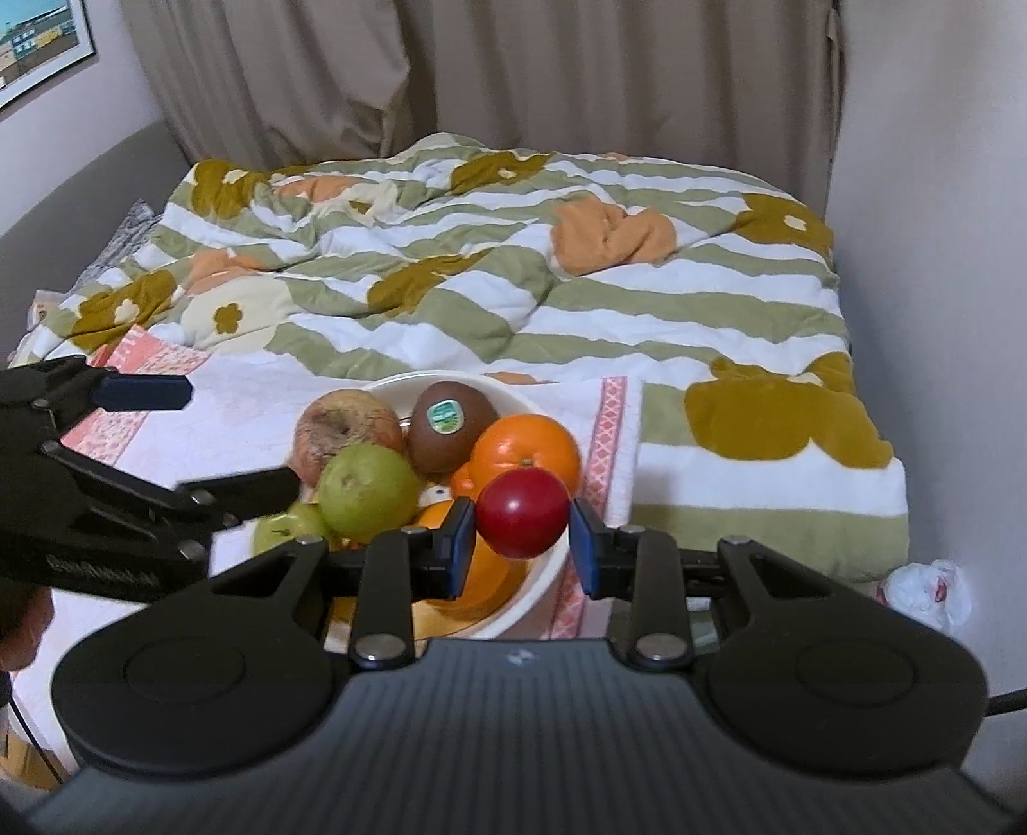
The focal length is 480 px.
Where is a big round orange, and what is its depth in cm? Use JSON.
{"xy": [515, 442], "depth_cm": 23.9}
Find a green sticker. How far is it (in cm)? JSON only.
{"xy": [443, 415], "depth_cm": 29.1}
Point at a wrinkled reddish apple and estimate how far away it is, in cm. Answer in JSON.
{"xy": [340, 419], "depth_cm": 27.4}
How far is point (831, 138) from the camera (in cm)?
84.7
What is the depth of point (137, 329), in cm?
49.7
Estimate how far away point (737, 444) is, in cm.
41.7
